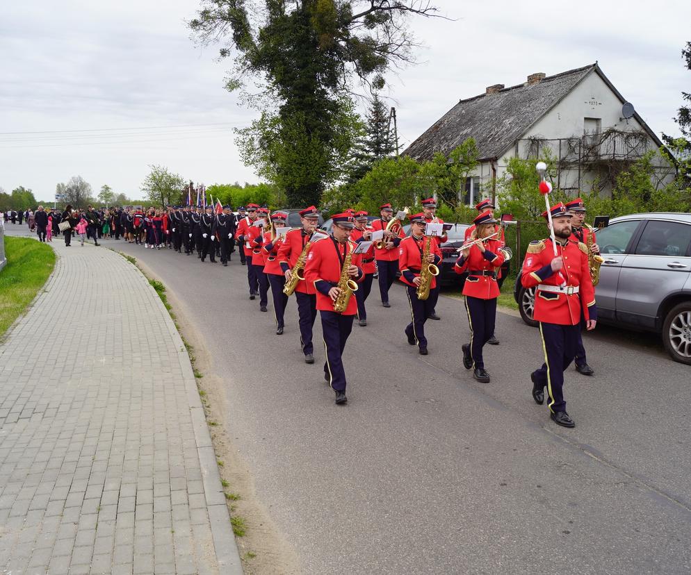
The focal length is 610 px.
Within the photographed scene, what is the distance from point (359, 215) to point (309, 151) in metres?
22.8

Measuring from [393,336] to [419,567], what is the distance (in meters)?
6.26

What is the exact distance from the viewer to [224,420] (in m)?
5.97

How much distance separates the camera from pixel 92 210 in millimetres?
34125

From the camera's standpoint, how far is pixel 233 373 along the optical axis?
7.64 metres

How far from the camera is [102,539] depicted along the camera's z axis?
3.61 metres

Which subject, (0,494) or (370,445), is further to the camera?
(370,445)

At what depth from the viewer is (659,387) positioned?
677 centimetres

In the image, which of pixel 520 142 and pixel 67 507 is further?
pixel 520 142

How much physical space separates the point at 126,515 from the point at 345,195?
2887 cm

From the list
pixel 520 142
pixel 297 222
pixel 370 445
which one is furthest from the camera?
pixel 520 142

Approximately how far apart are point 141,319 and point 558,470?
7746 millimetres

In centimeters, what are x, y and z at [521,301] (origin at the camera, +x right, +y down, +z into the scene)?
(294, 23, 1020)

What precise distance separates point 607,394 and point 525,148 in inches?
1090

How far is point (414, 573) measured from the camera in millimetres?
3406

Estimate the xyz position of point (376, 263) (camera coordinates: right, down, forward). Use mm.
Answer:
(642, -498, 12656)

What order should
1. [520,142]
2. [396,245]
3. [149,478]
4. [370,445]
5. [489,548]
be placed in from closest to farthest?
[489,548], [149,478], [370,445], [396,245], [520,142]

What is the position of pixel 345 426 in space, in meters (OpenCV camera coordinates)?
(0.00, 1.31, 5.73)

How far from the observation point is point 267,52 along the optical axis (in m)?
32.7

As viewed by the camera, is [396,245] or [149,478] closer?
[149,478]

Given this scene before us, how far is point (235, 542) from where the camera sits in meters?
3.65

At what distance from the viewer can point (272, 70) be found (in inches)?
1305

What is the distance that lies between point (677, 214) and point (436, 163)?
49.1 feet
